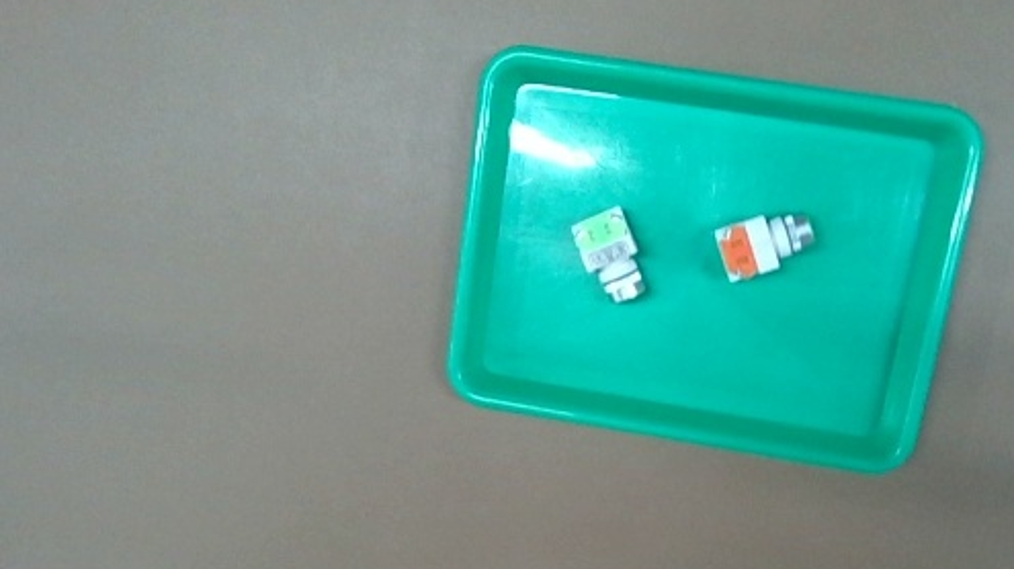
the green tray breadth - 338 millimeters
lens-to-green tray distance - 576 millimeters
